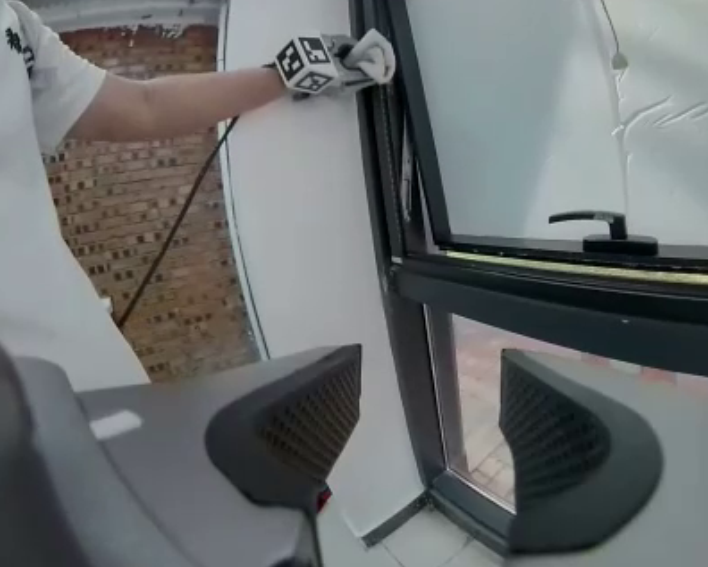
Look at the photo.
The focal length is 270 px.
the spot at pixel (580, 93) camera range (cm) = 22.4
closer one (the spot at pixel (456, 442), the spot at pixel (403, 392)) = spot at pixel (403, 392)
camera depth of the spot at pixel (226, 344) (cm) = 167.9
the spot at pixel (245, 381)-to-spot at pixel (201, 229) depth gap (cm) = 138.7
